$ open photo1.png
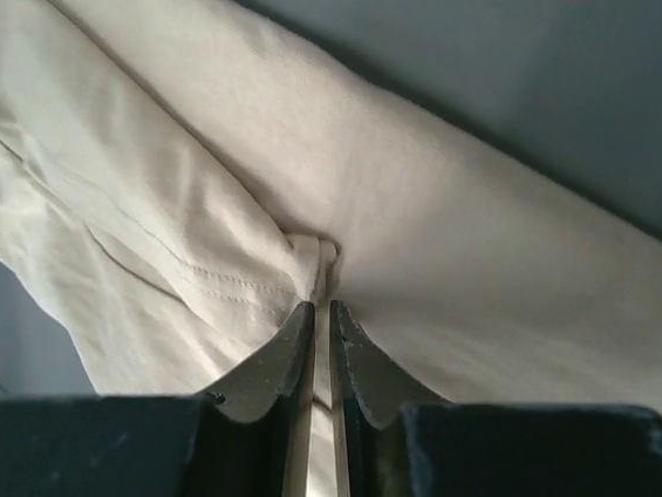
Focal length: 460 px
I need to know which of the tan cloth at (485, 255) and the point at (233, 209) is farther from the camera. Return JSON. {"result": "point at (233, 209)"}
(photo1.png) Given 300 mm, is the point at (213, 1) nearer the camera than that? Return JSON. {"result": true}
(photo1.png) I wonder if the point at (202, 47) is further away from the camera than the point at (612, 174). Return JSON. {"result": true}
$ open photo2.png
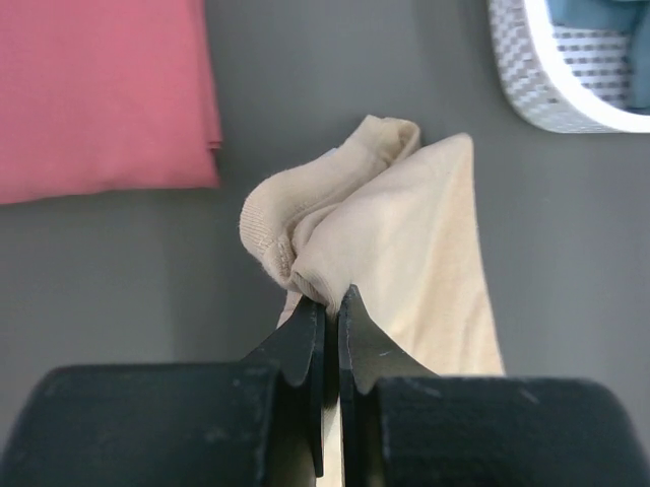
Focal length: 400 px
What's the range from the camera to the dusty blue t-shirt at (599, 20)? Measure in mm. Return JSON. {"result_mm": 301}
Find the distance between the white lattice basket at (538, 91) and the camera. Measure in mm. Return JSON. {"result_mm": 261}
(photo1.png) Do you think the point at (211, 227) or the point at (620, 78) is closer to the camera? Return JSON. {"result": "point at (620, 78)"}
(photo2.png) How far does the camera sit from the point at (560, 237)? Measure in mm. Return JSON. {"result_mm": 323}
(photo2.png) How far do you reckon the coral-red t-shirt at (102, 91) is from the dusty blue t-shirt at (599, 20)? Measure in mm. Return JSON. {"result_mm": 366}
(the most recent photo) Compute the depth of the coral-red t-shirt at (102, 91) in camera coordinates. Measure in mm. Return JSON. {"result_mm": 258}
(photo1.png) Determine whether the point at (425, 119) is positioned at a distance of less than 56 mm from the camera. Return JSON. {"result": false}
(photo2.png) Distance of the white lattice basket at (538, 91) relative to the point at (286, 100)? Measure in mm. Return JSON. {"result_mm": 176}
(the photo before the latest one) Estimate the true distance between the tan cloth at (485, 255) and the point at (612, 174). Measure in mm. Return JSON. {"result_mm": 33}
